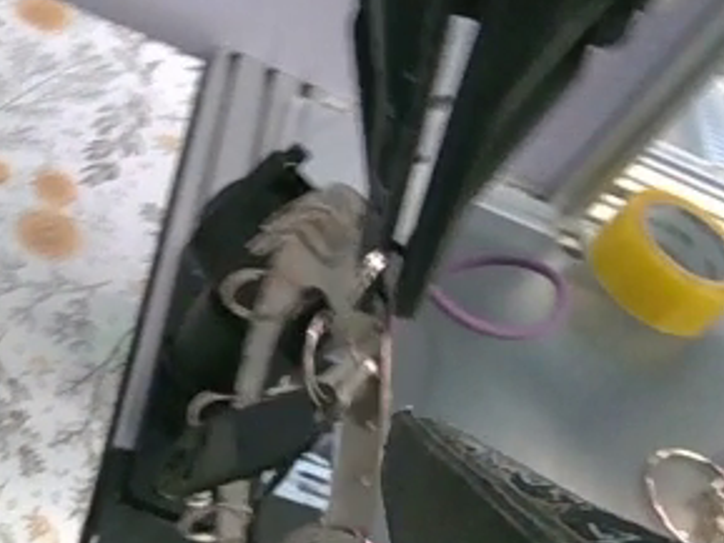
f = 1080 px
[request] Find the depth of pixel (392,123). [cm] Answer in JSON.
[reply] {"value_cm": 21.2}
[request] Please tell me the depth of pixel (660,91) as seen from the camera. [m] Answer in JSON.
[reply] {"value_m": 0.822}
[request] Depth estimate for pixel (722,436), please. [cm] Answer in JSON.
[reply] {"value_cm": 80.1}
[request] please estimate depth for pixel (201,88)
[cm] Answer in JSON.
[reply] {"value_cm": 78.5}
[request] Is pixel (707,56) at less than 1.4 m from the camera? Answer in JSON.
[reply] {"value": true}
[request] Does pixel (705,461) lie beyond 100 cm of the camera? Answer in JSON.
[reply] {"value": false}
